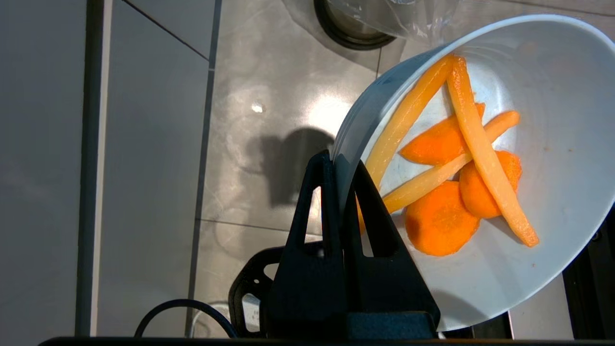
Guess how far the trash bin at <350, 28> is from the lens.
0.678 meters.
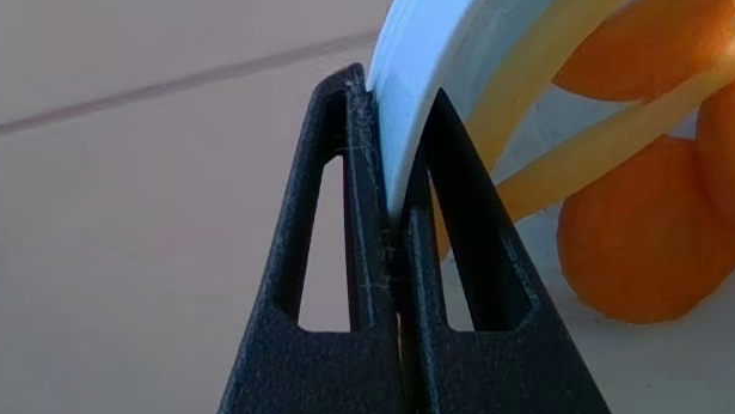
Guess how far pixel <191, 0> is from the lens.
0.475 meters.
